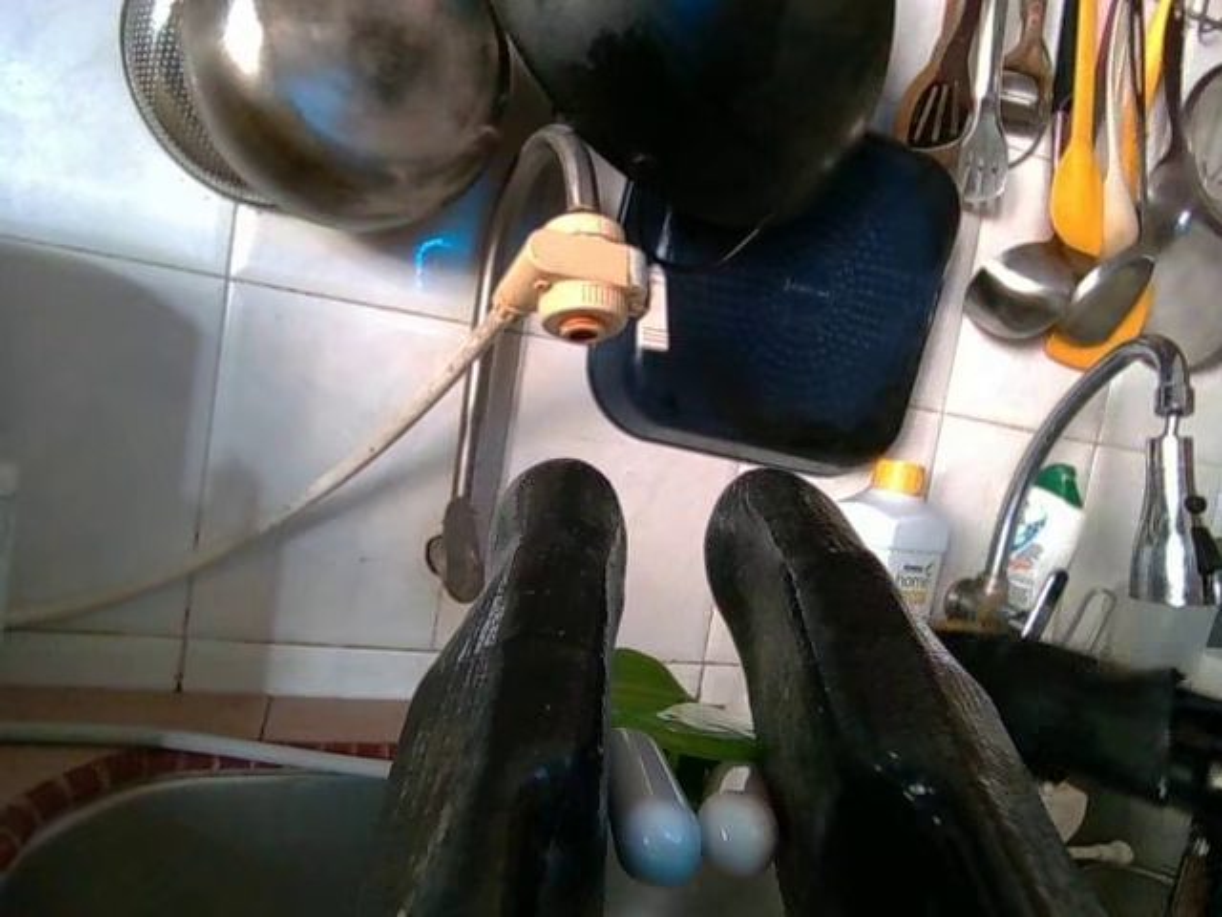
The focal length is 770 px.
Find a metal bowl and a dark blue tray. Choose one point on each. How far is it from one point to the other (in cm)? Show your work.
Metal bowl: pixel (354, 109), depth ≈ 39.2 cm
Dark blue tray: pixel (791, 362), depth ≈ 56.7 cm
Offset in the image plane ≈ 28.5 cm
Depth offset = 56.7 - 39.2 = 17.5 cm
Distance = sqrt(offset in the image plane^2 + depth offset^2) = sqrt(28.5^2 + 17.5^2) = 33.4 cm
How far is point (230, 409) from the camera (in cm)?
48.8
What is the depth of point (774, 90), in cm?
43.6
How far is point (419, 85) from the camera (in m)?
0.405
